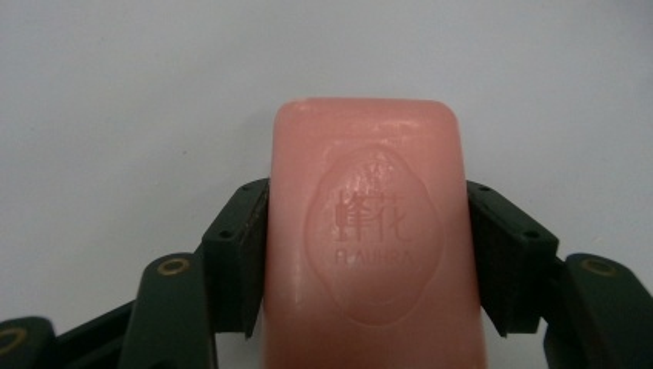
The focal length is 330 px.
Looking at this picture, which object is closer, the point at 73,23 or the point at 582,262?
the point at 582,262

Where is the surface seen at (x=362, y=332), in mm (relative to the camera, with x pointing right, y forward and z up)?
(8, 70, -31)

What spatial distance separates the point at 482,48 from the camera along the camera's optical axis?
0.129 m

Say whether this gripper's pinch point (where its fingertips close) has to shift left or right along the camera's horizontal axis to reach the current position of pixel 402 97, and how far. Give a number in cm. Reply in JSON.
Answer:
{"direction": "right", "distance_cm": 1.8}

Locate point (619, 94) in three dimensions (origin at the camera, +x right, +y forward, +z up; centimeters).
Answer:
(11.0, 12.4, 3.3)

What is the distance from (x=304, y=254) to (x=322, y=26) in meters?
0.097

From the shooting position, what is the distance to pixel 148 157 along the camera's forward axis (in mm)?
114

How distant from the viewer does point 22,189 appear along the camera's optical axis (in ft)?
0.360

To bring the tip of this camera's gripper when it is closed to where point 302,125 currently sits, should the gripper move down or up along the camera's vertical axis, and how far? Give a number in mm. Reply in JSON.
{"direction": "up", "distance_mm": 21}

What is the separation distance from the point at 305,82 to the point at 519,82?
80mm

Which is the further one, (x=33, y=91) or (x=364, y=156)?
(x=33, y=91)

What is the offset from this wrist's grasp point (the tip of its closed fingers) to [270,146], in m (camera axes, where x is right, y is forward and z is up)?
(-0.030, 0.003, 0.019)

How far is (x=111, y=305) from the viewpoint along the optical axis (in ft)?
0.325

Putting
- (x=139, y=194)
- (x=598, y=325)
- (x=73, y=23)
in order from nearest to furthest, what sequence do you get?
(x=598, y=325) → (x=139, y=194) → (x=73, y=23)

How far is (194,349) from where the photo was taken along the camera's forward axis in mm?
47

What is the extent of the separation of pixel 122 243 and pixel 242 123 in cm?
5.5

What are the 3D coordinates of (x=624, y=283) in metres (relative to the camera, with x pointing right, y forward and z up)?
(0.053, 0.059, -0.018)

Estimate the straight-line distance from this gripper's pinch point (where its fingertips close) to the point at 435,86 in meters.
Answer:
0.053

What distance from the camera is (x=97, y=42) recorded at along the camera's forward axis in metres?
0.128

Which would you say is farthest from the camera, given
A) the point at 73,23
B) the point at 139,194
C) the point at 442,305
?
the point at 73,23

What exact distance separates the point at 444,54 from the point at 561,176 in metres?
0.061

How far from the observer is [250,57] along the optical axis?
12.6cm

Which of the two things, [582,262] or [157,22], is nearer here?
[582,262]

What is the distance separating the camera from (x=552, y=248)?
0.215ft

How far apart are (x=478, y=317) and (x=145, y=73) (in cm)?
13.4

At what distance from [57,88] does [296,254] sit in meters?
0.115

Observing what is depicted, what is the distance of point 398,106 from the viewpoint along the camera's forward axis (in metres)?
0.083
